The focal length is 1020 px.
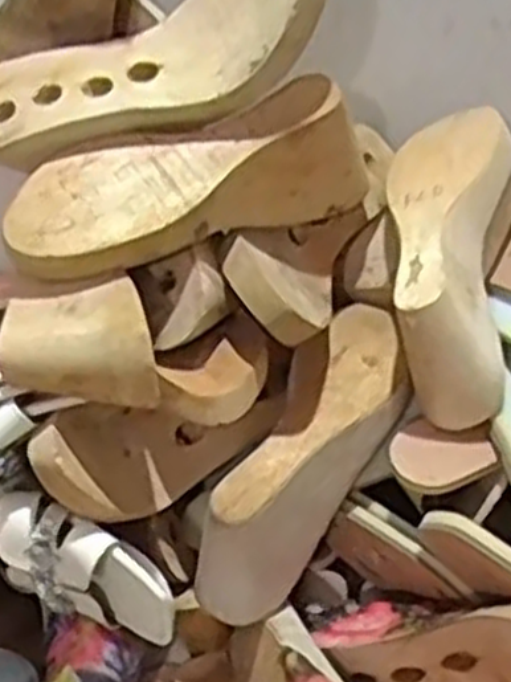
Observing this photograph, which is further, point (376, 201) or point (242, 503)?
point (376, 201)

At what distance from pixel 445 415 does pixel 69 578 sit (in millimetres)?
250

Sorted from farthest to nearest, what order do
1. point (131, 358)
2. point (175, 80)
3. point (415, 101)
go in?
point (415, 101) > point (175, 80) > point (131, 358)

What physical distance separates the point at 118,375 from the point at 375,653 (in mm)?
232

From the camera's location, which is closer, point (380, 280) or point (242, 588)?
point (242, 588)

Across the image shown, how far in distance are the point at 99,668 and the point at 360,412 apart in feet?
0.748

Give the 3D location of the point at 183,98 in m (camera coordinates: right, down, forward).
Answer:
(-0.041, -0.138, 0.606)

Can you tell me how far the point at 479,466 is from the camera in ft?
2.031

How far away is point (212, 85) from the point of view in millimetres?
605

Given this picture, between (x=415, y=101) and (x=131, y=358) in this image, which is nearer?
(x=131, y=358)

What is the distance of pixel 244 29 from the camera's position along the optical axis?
60.6 centimetres

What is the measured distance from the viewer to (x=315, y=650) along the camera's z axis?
61.2 centimetres

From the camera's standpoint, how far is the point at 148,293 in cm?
61.8

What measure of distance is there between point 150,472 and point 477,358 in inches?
8.52

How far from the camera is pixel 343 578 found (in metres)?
0.715

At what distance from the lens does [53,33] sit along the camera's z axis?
25.00 inches

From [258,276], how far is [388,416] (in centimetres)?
13.0

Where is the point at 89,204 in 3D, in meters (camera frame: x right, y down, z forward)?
(-0.093, -0.075, 0.587)

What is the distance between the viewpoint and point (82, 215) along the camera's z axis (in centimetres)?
58.4

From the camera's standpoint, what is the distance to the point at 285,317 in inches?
23.12

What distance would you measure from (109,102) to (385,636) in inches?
13.94

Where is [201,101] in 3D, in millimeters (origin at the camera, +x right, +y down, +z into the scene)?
(-30, -135, 601)

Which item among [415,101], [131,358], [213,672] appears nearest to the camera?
[131,358]
